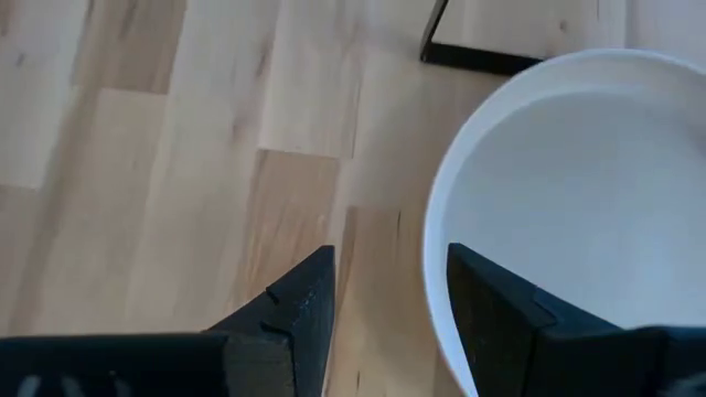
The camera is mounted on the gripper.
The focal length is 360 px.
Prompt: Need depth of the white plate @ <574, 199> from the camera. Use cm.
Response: It's roughly 17.3 cm from the lens.

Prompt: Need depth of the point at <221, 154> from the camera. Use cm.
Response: It's roughly 16.3 cm from the lens.

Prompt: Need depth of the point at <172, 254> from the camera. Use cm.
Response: It's roughly 15.6 cm from the lens.

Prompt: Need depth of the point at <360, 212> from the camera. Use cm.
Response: It's roughly 16.5 cm from the lens.

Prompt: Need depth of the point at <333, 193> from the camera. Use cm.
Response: It's roughly 16.5 cm from the lens.

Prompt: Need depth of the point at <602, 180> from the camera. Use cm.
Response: It's roughly 17.5 cm from the lens.

